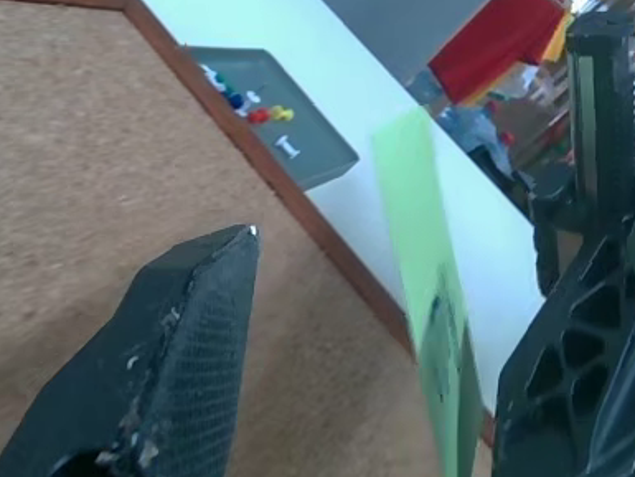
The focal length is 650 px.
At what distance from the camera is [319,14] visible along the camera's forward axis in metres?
0.618

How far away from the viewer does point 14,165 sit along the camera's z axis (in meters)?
0.196

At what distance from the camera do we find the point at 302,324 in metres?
0.240

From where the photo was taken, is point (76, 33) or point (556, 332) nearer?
point (556, 332)

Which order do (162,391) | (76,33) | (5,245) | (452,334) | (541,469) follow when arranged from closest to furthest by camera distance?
(162,391) → (541,469) → (452,334) → (5,245) → (76,33)

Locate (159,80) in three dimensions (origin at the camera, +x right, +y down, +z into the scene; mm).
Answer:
(-68, -68, 283)

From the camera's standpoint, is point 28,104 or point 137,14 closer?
point 28,104

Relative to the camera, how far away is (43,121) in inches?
8.51

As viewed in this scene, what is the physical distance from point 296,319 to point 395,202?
0.141 m

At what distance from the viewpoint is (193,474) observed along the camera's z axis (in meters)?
0.074

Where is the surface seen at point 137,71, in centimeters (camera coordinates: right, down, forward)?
(-7.4, -7.0, 27.4)

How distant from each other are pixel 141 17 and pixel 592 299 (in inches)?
10.09

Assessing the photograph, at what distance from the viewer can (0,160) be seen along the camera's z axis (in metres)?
0.194

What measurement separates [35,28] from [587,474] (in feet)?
0.777

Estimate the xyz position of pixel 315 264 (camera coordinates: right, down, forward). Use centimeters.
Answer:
(0.0, 1.1, 27.3)

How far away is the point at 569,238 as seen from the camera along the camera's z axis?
0.146m

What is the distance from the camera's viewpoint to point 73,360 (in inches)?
2.79

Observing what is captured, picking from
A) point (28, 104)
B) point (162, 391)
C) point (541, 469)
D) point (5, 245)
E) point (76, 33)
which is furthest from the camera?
point (76, 33)

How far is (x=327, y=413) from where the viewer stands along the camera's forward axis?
0.218 metres

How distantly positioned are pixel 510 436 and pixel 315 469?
0.341 ft

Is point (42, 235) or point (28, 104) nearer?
point (42, 235)

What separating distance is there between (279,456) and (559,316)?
0.105 meters
